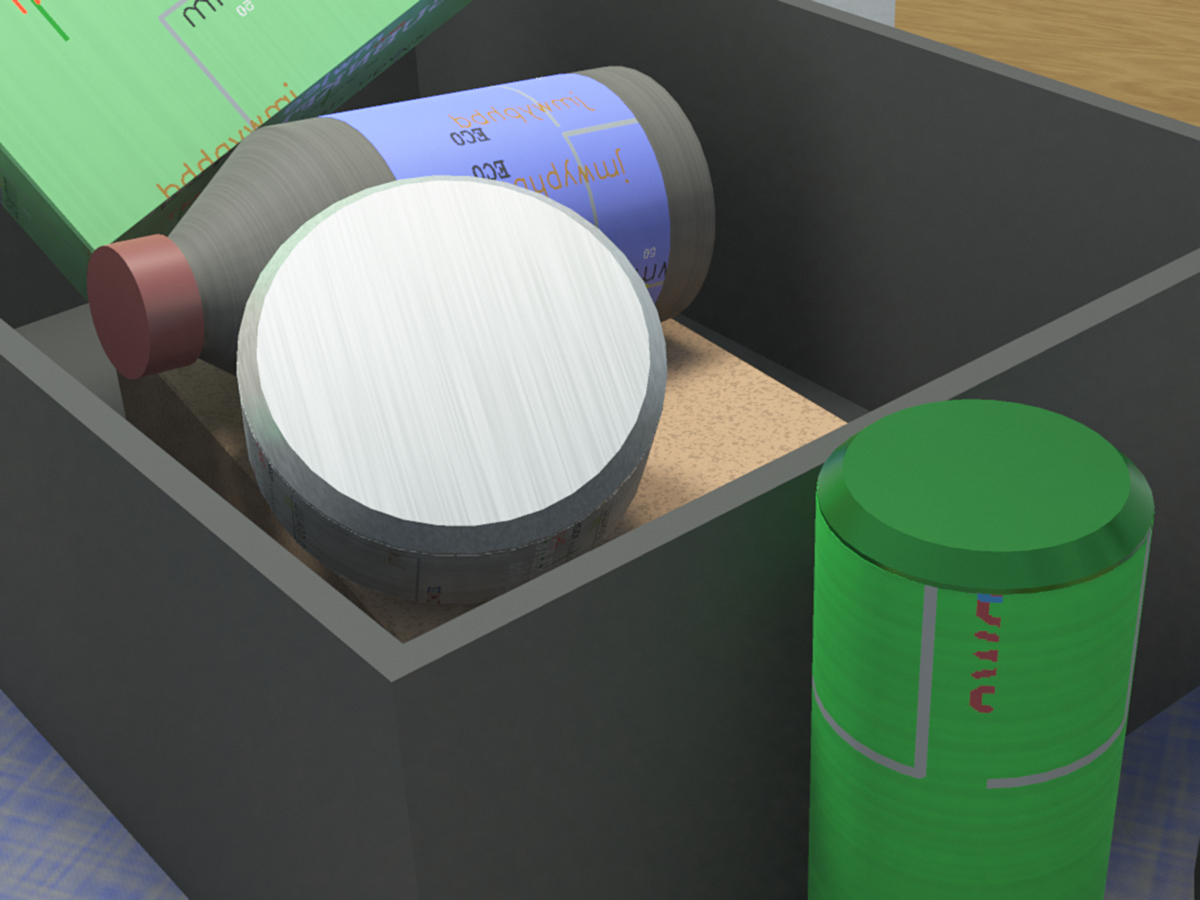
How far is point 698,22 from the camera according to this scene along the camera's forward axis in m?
0.576

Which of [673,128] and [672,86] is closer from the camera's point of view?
[673,128]

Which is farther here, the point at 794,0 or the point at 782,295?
the point at 782,295

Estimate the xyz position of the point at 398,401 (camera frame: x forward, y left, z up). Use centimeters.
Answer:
(37.2, 3.9, 0.9)

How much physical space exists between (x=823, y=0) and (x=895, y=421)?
335.0cm

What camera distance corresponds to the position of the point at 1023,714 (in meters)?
0.300

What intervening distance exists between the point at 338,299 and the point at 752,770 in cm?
12.2

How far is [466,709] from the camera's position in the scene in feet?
0.995

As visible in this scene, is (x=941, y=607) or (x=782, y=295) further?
(x=782, y=295)

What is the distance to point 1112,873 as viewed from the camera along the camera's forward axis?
41.6cm

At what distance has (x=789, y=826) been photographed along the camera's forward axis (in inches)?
14.81

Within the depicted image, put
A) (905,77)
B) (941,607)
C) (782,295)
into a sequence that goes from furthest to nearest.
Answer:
(782,295)
(905,77)
(941,607)

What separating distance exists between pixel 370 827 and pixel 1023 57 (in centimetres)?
270.2

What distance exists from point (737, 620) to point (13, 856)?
19.3 centimetres

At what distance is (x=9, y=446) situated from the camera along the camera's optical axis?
1.321 ft

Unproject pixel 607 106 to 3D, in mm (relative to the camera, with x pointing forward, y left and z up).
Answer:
(473, -2, 84)

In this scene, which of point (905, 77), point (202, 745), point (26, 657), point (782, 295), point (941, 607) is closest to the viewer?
point (941, 607)

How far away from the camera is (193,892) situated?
0.416m

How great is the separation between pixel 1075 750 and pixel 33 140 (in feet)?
0.888

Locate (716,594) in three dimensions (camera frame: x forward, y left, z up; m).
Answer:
(0.333, -0.020, -0.025)

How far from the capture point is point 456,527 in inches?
14.28

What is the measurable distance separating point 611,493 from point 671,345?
13.5 cm

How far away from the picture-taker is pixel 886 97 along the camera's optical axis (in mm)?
525
